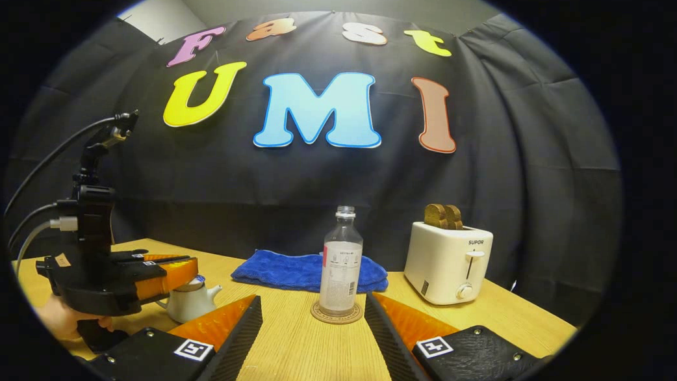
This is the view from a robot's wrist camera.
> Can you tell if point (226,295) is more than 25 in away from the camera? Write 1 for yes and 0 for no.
0
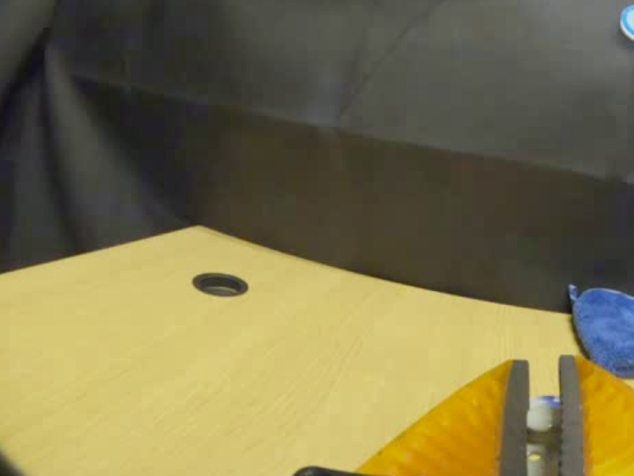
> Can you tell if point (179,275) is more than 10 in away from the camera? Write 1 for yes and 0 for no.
1
